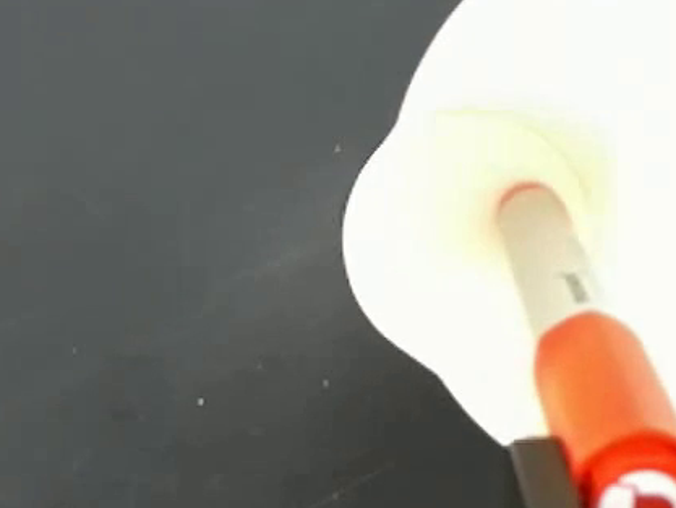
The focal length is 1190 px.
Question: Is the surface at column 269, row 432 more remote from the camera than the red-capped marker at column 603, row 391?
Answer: Yes

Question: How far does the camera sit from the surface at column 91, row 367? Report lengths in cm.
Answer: Approximately 26.4 centimetres

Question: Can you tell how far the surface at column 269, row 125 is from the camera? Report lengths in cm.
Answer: Approximately 27.8 centimetres

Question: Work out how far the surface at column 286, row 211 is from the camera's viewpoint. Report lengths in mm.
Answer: Approximately 278 millimetres

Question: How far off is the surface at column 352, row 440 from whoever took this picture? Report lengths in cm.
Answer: Approximately 27.7 centimetres

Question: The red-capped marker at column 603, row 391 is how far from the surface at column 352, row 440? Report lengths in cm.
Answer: Approximately 12.7 centimetres

